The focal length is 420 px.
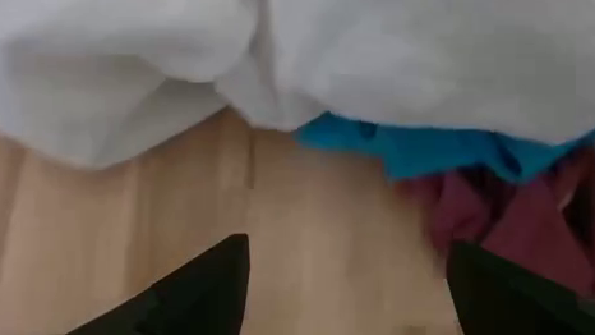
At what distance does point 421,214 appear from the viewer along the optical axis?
8.83 inches

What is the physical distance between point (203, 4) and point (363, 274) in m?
0.144

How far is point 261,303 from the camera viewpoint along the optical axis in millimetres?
190

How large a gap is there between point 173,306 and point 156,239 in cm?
12.7

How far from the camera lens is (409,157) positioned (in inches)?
6.85

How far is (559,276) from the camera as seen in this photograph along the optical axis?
0.201 metres

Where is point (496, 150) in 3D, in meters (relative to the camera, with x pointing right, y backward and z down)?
(0.083, -0.170, -0.007)

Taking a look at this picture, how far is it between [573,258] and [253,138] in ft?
0.583

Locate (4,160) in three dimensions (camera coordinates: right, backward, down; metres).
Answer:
(-0.125, -0.179, -0.003)

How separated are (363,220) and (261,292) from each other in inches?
2.52

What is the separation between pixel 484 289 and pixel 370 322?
4.92 inches

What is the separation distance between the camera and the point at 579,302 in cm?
6.9

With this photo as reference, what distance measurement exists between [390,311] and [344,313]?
2.5cm

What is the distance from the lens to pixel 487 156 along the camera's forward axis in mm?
170

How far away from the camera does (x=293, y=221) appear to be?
20.5 centimetres

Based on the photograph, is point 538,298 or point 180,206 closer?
point 538,298

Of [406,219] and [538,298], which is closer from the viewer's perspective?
[538,298]

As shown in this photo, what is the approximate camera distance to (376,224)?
0.216 meters

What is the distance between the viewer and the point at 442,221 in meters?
0.211

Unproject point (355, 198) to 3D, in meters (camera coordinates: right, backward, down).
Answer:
(0.031, -0.217, 0.017)

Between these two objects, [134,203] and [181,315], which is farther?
[134,203]
